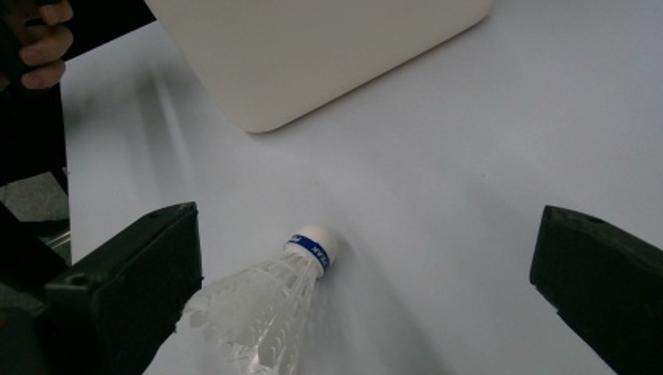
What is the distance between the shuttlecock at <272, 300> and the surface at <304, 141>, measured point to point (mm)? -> approx. 135mm
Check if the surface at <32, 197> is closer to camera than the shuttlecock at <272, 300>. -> no
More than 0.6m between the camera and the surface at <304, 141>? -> no
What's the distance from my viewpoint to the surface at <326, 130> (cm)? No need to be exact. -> approx. 25cm
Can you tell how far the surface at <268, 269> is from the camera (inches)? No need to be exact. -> approx. 6in
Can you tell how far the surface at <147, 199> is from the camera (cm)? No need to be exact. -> approx. 25cm
